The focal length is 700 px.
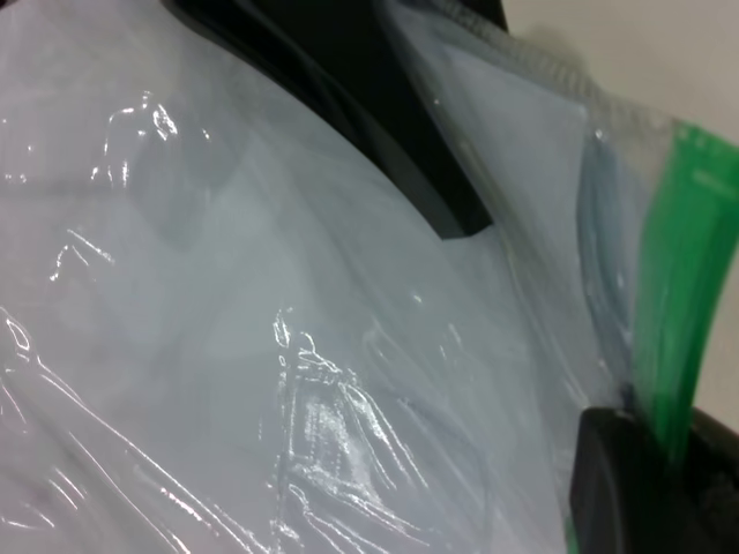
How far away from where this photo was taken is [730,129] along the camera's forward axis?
7.64 inches

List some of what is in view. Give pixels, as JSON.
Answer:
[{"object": "green strip", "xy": [687, 267]}]

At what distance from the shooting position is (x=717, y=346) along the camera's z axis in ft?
0.609

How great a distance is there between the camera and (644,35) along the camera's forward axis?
0.675 ft

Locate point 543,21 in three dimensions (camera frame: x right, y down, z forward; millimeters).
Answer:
(54, -79, 213)

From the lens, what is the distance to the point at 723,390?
0.597 feet

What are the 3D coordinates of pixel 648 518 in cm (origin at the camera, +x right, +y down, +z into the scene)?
(3.9, 3.2, 9.6)

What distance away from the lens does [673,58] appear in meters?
0.202

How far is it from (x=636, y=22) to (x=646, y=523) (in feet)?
0.530

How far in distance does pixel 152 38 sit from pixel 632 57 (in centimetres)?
15.8

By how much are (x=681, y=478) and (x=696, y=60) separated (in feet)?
0.462

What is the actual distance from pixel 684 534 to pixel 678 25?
163 mm

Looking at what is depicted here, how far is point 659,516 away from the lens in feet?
0.314

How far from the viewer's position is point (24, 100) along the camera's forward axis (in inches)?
10.01

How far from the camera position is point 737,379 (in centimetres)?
18.1
